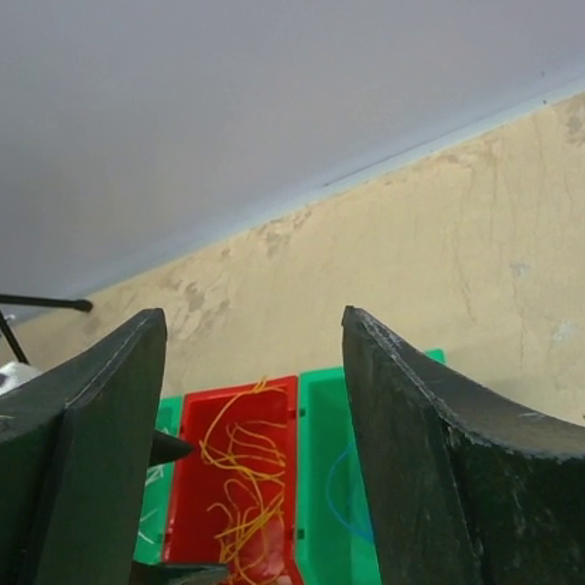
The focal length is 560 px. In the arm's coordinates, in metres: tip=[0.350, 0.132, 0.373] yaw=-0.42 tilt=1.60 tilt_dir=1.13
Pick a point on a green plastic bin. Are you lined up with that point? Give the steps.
Green plastic bin: pixel (334, 556)
Going straight down, the gripper lands at: (539, 574)
Error right in the image ≈ -0.128 m
Error up in the image ≈ 0.019 m
Image right, in the arm's axes = (cos(yaw), sin(yaw)) = (cos(-0.42), sin(-0.42)) = (0.913, -0.408)
Image up, in the arm's axes = (-sin(yaw), cos(yaw)) = (0.408, 0.913)
Move = error right * image right + error up * image up = -0.128 * (0.913, -0.408) + 0.019 * (0.408, 0.913) = (-0.109, 0.070) m
Goal = tip + move = (0.350, 0.132) + (-0.109, 0.070) = (0.241, 0.202) m
Length of the move = sqrt((-0.109)^2 + 0.070^2) = 0.130 m
Lined up (within 0.02 m)? 0.130 >= 0.02, so no
